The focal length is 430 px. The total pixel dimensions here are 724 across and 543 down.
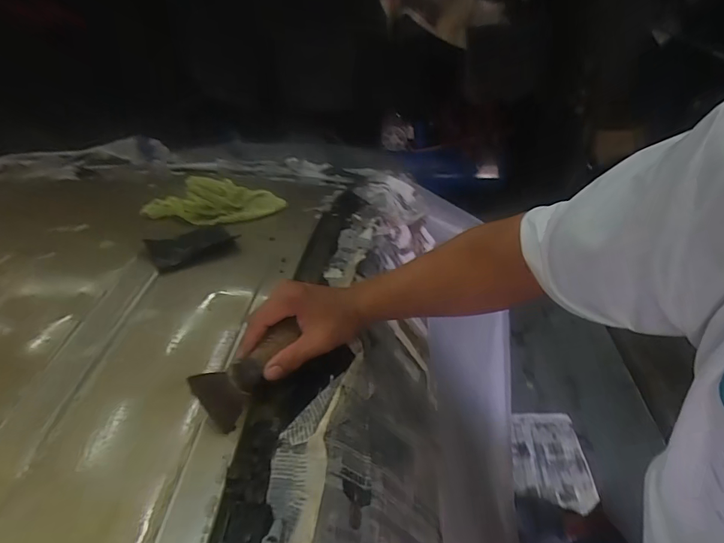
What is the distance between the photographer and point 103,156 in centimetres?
113.2

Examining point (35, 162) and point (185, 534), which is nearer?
point (185, 534)

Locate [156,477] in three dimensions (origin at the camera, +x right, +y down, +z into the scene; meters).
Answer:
(-0.162, 0.166, 0.362)

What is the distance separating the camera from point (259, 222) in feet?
2.388

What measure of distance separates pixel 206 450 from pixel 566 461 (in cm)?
122.7

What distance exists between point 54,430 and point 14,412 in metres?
0.048

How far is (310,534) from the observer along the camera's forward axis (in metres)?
0.331

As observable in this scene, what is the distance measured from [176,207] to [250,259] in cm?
16.8

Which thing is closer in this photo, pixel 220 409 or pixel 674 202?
pixel 674 202

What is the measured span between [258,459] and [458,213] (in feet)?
3.932

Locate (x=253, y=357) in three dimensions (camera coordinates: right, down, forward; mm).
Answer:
(-104, 84, 429)

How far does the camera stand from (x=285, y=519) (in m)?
0.338

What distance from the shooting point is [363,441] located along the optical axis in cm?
42.3

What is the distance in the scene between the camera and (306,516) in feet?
1.118

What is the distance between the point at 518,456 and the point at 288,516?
3.774 ft

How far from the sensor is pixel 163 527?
337mm

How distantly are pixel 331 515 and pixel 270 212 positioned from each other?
0.512m

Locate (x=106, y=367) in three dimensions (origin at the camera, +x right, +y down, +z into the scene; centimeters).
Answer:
(-24.5, 9.3, 44.5)

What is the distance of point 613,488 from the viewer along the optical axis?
0.848 m

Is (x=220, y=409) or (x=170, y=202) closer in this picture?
(x=220, y=409)

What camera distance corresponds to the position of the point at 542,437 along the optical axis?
1.317m

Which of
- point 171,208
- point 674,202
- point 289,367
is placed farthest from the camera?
point 171,208

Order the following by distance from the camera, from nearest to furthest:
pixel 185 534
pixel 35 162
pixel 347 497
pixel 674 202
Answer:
pixel 674 202 < pixel 185 534 < pixel 347 497 < pixel 35 162
